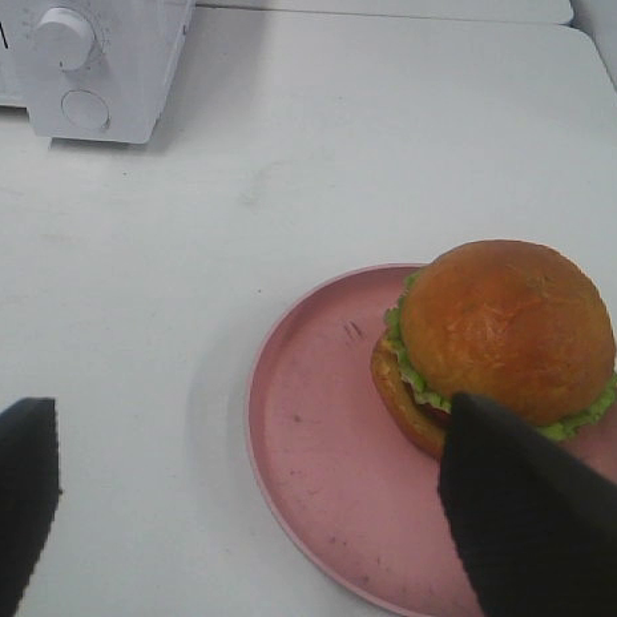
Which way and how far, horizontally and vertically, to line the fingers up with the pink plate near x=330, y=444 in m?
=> right 0.050 metres, down 0.151 metres
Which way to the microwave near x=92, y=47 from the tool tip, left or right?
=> left
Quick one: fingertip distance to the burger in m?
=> 0.223 metres
